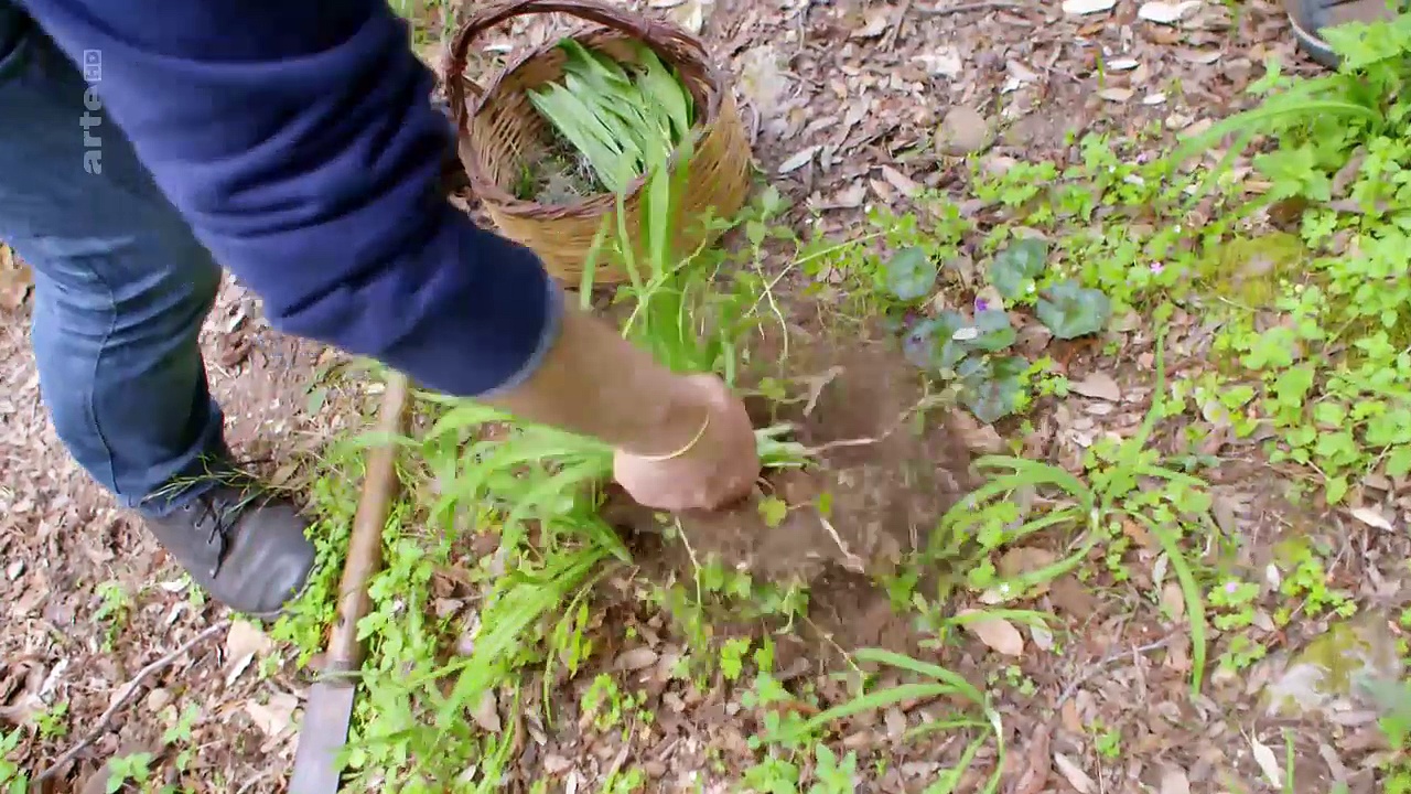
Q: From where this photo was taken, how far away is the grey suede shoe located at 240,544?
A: Around 1.43 meters.
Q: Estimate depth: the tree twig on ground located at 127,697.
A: Estimated at 1.44 meters.
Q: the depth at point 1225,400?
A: About 1.22 meters from the camera.
